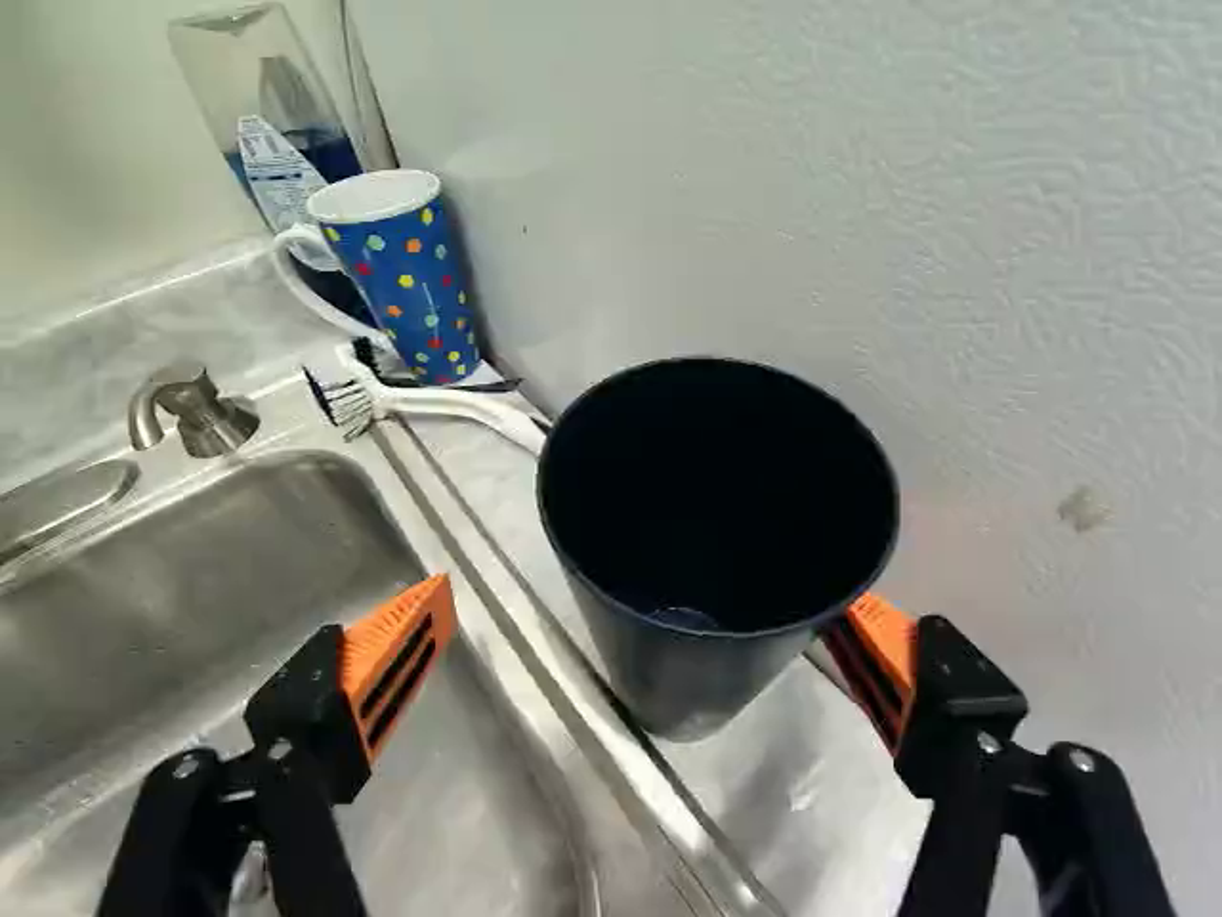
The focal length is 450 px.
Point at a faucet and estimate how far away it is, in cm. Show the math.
Pixel: (214, 425)
Edges: (142, 384), (224, 453)
Size in pixels = √((224 − 142)² + (453 − 384)²) = 107 px
True size ≈ 7.5 cm
Depth = focal length × true size ÷ size in pixels = 450 × 7.5 ÷ 107 = 31.5 cm
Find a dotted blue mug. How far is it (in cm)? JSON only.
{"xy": [384, 228], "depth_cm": 28.7}
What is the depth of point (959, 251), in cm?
10.2
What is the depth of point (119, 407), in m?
0.37
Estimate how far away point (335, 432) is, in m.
0.36
